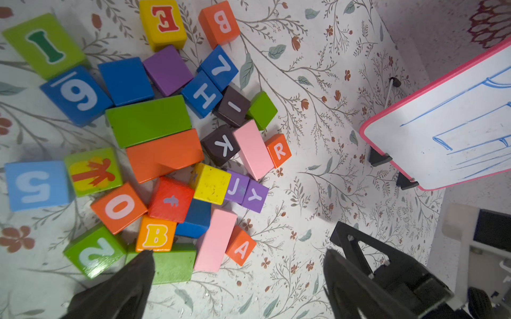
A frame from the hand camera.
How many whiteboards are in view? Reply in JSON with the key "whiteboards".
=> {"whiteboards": 1}
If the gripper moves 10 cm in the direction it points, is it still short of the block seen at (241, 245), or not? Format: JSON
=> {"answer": false}
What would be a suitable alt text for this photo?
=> Colorful toy blocks, some marked with letters and numbers, lie on a floral-patterned surface.
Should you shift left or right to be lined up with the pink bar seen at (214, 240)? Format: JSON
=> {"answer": "left"}
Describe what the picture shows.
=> A dark gripper reaches over a floral-patterned cloth scattered with colorful blocks, with a red-edged whiteboard with blue lines standing nearby.
